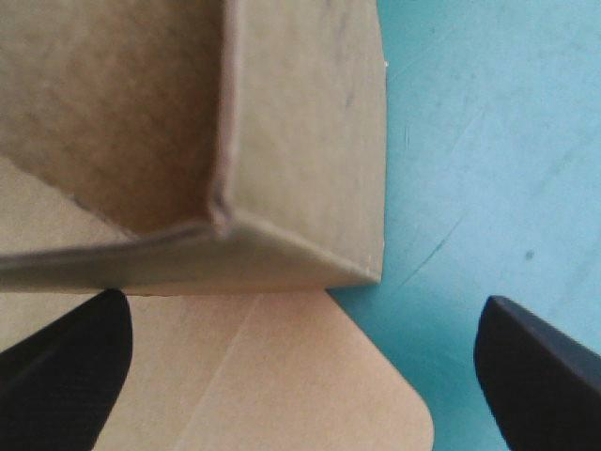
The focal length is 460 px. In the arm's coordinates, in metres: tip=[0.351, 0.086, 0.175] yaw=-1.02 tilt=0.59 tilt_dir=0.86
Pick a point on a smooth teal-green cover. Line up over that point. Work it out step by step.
Smooth teal-green cover: pixel (489, 141)
Spot straight below the gripper: (342, 313)
Gap right in the image: about 0.068 m
Gap up in the image: about 0.080 m
Image right, in the arm's axes = (cos(yaw), sin(yaw)) = (cos(-1.02), sin(-1.02)) = (0.523, -0.852)
Image up, in the arm's axes = (-sin(yaw), cos(yaw)) = (0.852, 0.523)
Move = gap right * image right + gap up * image up = 0.068 * (0.523, -0.852) + 0.080 * (0.852, 0.523) = (0.104, -0.016) m
Goal = tip + move = (0.351, 0.086) + (0.104, -0.016) = (0.455, 0.070) m
Length of the move = sqrt(0.104^2 + (-0.016)^2) = 0.105 m
Lined up before the move (within 0.02 m)? 0.105 >= 0.02, so no
